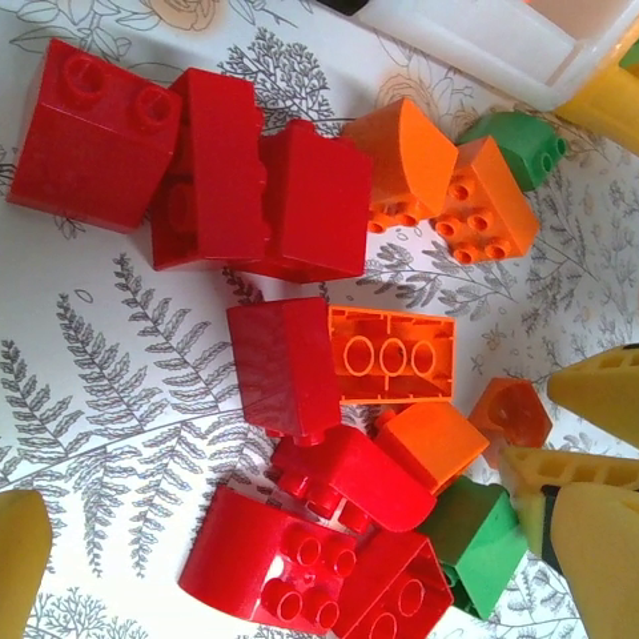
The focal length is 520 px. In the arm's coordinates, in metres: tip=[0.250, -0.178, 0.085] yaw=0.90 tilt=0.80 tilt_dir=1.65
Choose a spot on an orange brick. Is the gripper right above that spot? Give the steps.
Orange brick: pixel (489, 222)
Where the gripper would land: (150, 451)
Offset right in the image ~ 0.126 m
Offset up in the image ~ 0.078 m
Image right, in the arm's axes = (cos(yaw), sin(yaw)) = (cos(0.90), sin(0.90)) = (0.622, 0.783)
Image up, in the arm's axes = (-sin(yaw), cos(yaw)) = (-0.783, 0.622)
Move = offset right * image right + offset up * image up = 0.126 * (0.622, 0.783) + 0.078 * (-0.783, 0.622) = (0.017, 0.147) m
Target = tip + move = (0.250, -0.178) + (0.017, 0.147) = (0.267, -0.031) m
Distance to move = sqrt(0.017**2 + 0.147**2) = 0.148 m
Lined up (within 0.02 m)? 0.148 >= 0.02, so no
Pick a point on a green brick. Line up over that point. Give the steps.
Green brick: pixel (474, 531)
Where the gripper would land: (150, 451)
Offset right in the image ~ 0.114 m
Offset up in the image ~ -0.040 m
Image right, in the arm's axes = (cos(yaw), sin(yaw)) = (cos(0.90), sin(0.90)) = (0.622, 0.783)
Image up, in the arm's axes = (-sin(yaw), cos(yaw)) = (-0.783, 0.622)
Move = offset right * image right + offset up * image up = 0.114 * (0.622, 0.783) + (-0.040) * (-0.783, 0.622) = (0.102, 0.064) m
Target = tip + move = (0.250, -0.178) + (0.102, 0.064) = (0.352, -0.114) m
Distance to move = sqrt(0.102**2 + 0.064**2) = 0.120 m
Lined up already (within 0.02 m)? 0.120 >= 0.02, so no
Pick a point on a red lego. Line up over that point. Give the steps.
Red lego: pixel (101, 133)
Where the gripper would land: (150, 451)
Offset right in the image ~ -0.023 m
Offset up in the image ~ 0.079 m
Image right, in the arm's axes = (cos(yaw), sin(yaw)) = (cos(0.90), sin(0.90)) = (0.622, 0.783)
Image up, in the arm's axes = (-sin(yaw), cos(yaw)) = (-0.783, 0.622)
Move = offset right * image right + offset up * image up = -0.023 * (0.622, 0.783) + 0.079 * (-0.783, 0.622) = (-0.076, 0.031) m
Target = tip + move = (0.250, -0.178) + (-0.076, 0.031) = (0.174, -0.147) m
Distance to move = sqrt((-0.076)**2 + 0.031**2) = 0.082 m
Lined up already (within 0.02 m)? 0.082 >= 0.02, so no
